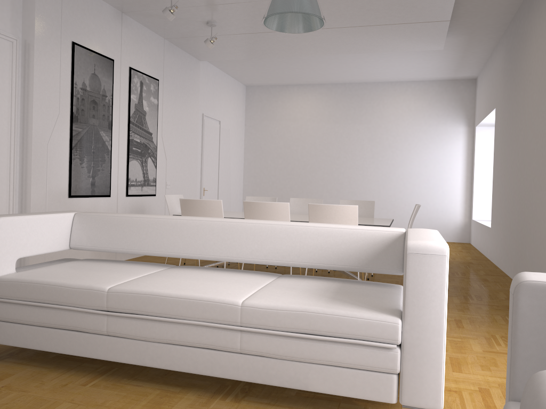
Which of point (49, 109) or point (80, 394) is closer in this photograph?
point (80, 394)

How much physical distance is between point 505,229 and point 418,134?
14.1 feet

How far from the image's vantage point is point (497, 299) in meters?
4.80

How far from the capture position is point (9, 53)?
4736 millimetres

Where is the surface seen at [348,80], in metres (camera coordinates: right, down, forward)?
(1.68, -2.55, 10.50)

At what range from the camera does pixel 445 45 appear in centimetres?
781

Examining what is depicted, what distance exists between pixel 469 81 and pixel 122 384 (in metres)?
9.70

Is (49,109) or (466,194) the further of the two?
(466,194)

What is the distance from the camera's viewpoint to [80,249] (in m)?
3.28

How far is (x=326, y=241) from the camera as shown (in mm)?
2806

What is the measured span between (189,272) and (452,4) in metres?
4.71

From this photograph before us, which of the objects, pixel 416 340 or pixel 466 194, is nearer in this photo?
pixel 416 340

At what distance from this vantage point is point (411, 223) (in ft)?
16.6

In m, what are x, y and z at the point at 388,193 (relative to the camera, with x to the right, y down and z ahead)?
(2.59, -0.02, 10.56)

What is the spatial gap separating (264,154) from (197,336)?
9169 mm

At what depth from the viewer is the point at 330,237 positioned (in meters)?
2.80

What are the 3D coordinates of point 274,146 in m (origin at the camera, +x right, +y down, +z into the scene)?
(0.04, -1.16, 11.28)

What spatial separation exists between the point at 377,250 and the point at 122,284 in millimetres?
1433

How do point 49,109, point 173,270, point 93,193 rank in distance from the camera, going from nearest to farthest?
point 173,270, point 49,109, point 93,193

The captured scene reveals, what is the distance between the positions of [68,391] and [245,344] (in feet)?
3.14

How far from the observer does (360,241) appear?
2.75 m

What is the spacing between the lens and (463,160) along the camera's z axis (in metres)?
10.1

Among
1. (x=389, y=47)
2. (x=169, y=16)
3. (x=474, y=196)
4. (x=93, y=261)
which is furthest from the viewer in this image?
(x=474, y=196)
